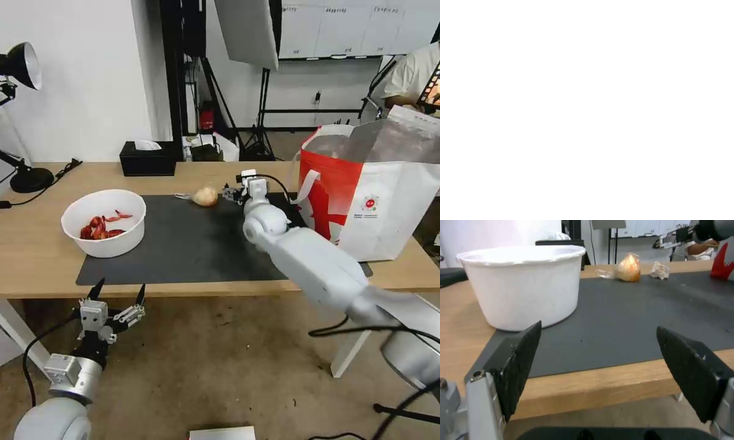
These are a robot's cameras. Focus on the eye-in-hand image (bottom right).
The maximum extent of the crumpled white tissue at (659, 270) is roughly 6 cm.
